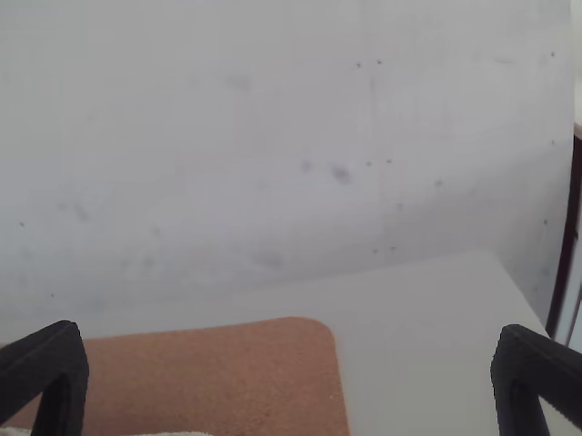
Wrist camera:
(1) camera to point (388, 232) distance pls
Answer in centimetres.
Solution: Approximately 81.9 cm
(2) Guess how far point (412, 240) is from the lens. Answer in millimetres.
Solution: Approximately 828 mm
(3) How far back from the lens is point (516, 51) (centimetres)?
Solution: Approximately 66.7 cm
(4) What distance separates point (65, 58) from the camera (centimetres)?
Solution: Approximately 63.4 cm
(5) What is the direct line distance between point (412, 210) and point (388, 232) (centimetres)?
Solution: Approximately 5.5 cm
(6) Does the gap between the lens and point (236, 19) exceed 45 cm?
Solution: Yes
